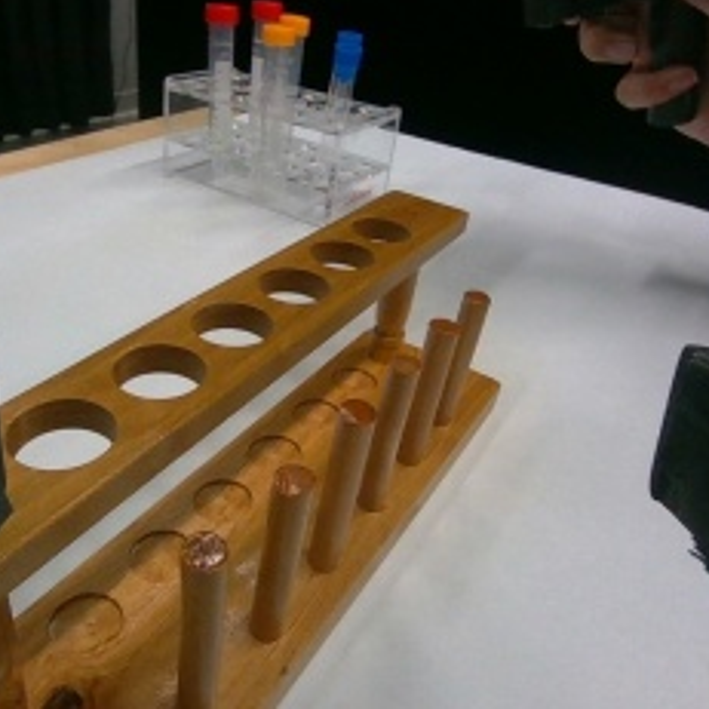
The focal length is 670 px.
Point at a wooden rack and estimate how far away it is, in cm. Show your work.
Position in the image: (228, 354)
Endpoints: (123, 337), (304, 661)
Apparent size = √((304 − 123)² + (661 − 337)²) = 371 px
Real size ≈ 9.9 cm
Depth = focal length × real size ÷ apparent size = 670 × 9.9 ÷ 371 = 17.9 cm
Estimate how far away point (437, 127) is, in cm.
109.0
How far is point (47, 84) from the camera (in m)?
2.558
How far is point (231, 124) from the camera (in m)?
0.473
